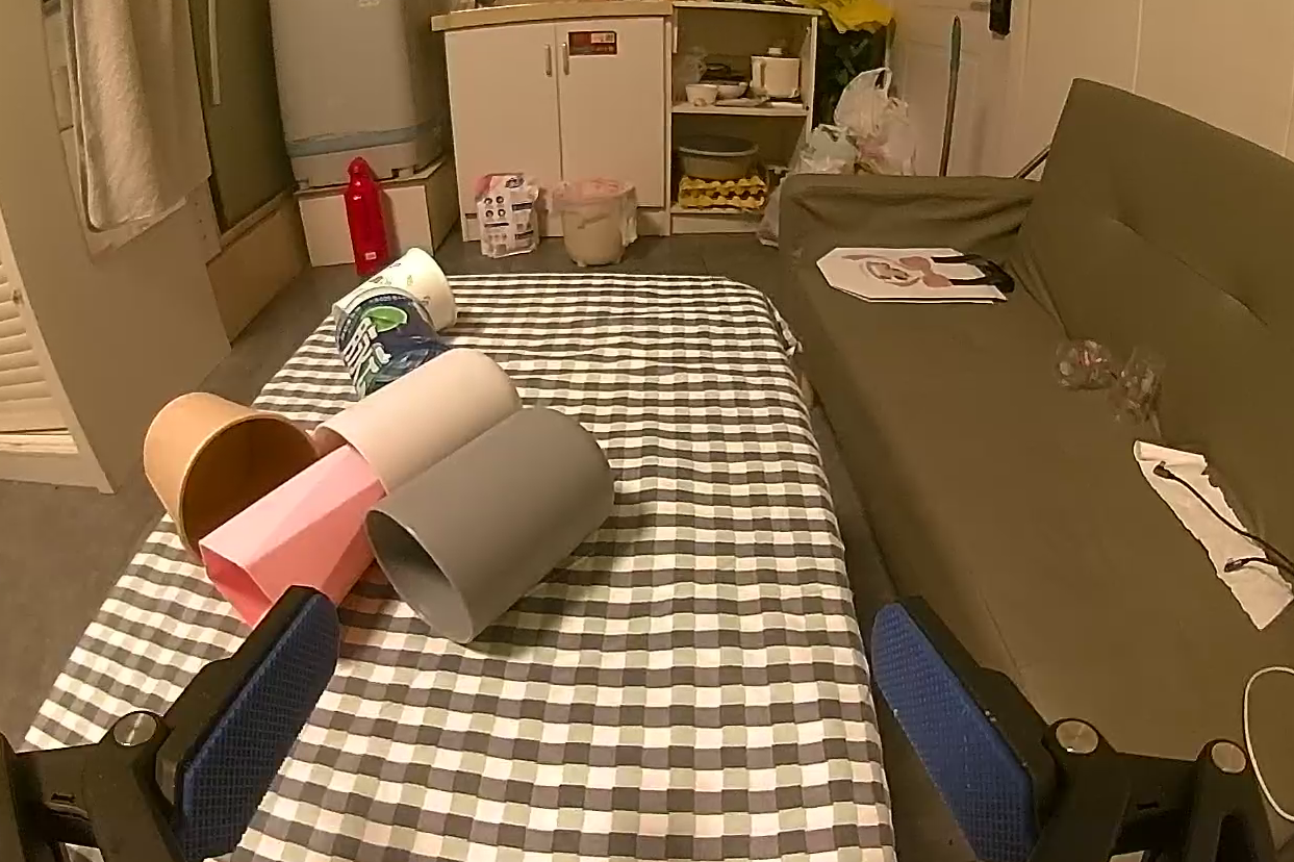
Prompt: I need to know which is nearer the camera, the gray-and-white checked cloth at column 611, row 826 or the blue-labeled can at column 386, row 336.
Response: The gray-and-white checked cloth is closer to the camera.

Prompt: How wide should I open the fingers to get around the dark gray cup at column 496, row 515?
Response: My estimate is 67 millimetres.

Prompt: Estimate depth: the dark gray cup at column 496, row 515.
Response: It's about 258 millimetres away.

